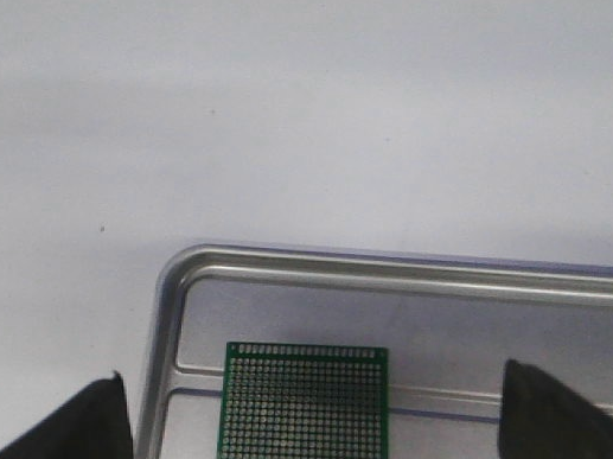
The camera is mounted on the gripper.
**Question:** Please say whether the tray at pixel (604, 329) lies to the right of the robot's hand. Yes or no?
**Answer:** yes

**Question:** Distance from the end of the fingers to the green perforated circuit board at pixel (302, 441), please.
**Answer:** It measures 9.6 cm.

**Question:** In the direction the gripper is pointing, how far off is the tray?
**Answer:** That'd be 9.5 cm.

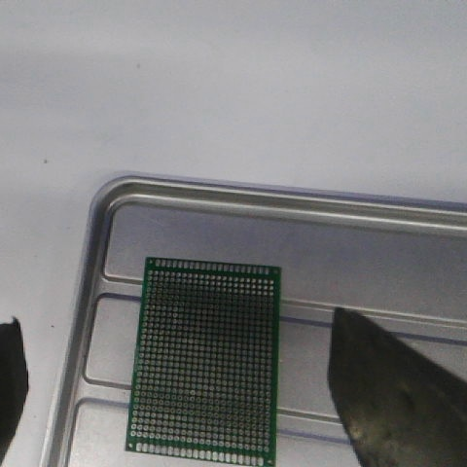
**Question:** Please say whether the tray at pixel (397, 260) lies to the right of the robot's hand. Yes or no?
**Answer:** yes

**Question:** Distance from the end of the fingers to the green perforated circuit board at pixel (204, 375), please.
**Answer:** It measures 9.1 cm.

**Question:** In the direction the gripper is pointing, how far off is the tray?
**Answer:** That'd be 9.3 cm.

